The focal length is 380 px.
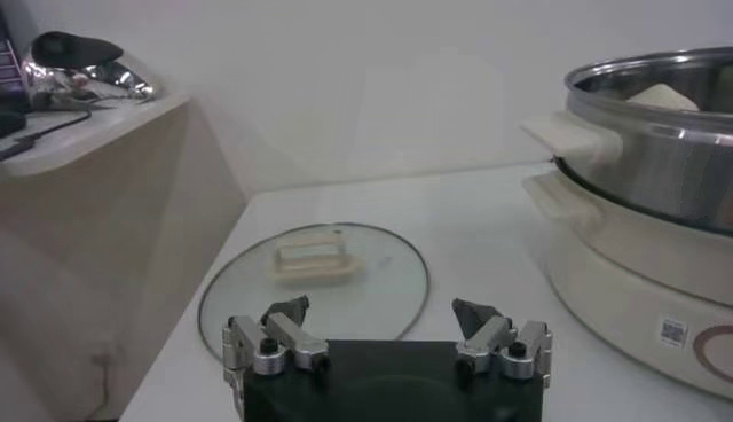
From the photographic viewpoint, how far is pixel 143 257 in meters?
0.825

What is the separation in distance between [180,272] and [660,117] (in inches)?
34.72

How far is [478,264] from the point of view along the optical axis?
47.3 cm

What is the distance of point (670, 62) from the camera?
15.31 inches

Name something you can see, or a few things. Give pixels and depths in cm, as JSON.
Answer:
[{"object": "cover", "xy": [314, 287], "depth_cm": 46.5}]

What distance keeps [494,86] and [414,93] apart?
0.450 feet

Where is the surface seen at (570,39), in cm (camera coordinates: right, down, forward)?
(32.8, -27.9, 60.4)

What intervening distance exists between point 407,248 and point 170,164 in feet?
1.629

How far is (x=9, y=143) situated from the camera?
1.314 feet

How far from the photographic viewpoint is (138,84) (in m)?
0.576

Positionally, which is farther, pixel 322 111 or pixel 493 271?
pixel 322 111

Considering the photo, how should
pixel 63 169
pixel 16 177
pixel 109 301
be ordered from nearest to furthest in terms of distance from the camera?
pixel 16 177 < pixel 63 169 < pixel 109 301

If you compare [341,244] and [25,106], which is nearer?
[341,244]

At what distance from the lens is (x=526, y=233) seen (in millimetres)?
517

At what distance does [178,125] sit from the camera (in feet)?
2.227

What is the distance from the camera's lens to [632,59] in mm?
389

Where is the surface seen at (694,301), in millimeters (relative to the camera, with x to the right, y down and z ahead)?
(233, 63, 266)

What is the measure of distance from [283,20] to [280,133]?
18.8 cm
